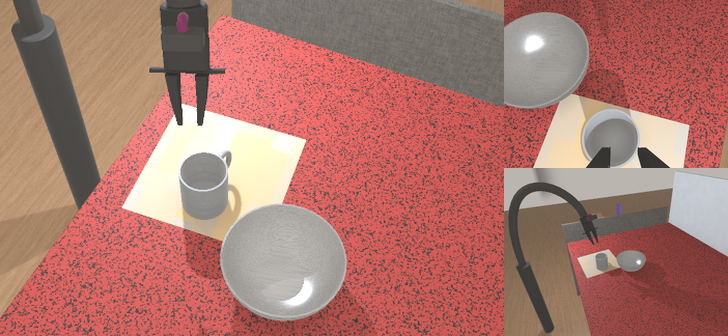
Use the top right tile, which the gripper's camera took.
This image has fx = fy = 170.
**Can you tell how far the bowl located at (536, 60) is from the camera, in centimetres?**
38.7 centimetres

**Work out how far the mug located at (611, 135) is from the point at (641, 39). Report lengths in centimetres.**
22.4 centimetres

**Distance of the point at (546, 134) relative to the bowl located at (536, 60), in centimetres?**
16.4 centimetres

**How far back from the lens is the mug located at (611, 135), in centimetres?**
32.3 centimetres

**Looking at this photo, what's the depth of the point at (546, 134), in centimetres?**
33.4 centimetres

